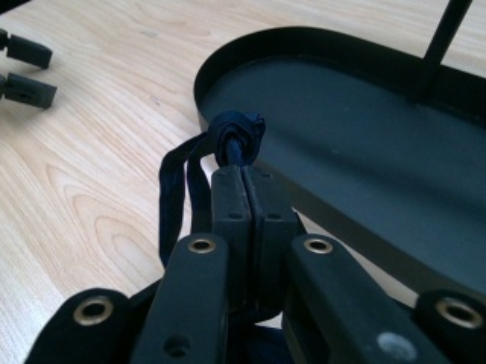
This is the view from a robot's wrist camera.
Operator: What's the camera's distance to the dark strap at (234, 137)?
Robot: Close to 5.4 inches.
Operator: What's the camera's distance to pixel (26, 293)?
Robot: Close to 7.6 inches.
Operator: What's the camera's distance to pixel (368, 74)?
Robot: Close to 11.6 inches.
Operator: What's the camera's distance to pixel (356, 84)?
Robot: Close to 11.5 inches.
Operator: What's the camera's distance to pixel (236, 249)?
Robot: Close to 3.3 inches.
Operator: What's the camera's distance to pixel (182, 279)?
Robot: Close to 2.5 inches.
